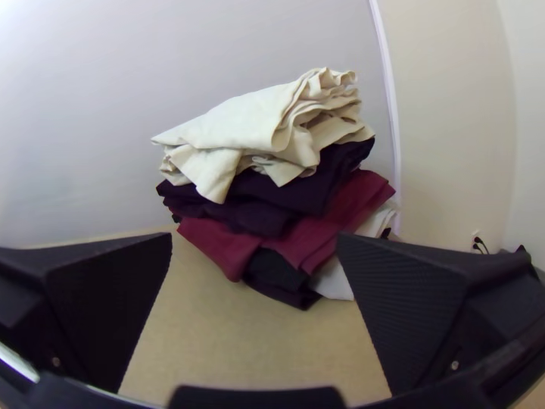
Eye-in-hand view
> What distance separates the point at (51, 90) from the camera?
17.2 inches
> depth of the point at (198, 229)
14.1 inches
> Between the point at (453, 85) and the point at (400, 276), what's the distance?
37.2 inches
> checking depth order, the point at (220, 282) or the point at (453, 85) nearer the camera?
The point at (220, 282)
